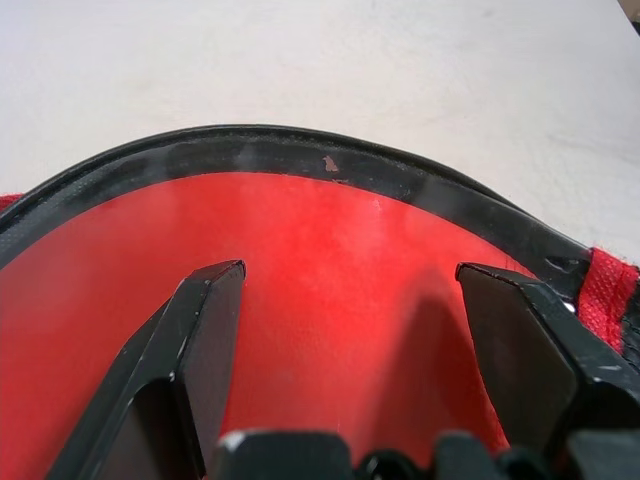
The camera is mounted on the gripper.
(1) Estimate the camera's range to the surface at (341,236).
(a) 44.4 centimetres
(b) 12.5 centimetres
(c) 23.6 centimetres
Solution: b
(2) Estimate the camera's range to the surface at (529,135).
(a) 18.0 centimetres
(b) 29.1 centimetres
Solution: a
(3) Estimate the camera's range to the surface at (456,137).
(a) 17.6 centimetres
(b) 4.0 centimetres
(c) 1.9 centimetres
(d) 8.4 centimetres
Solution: a
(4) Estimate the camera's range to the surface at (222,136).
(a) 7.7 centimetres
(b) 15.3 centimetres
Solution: b
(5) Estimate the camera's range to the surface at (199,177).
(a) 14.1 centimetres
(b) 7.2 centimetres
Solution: a
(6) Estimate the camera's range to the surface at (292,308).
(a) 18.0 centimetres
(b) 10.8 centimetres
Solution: b
